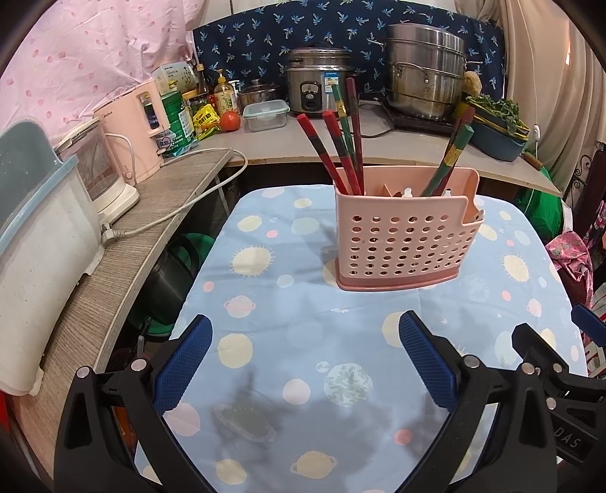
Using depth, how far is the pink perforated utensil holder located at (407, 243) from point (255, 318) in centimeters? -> 20.4 cm
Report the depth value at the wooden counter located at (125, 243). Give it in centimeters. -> 31.5 cm
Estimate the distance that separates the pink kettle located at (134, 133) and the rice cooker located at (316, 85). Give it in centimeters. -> 55.3 cm
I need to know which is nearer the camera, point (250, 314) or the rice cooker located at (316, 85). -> Point (250, 314)
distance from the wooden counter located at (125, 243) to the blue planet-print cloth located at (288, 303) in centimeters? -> 29.8 cm
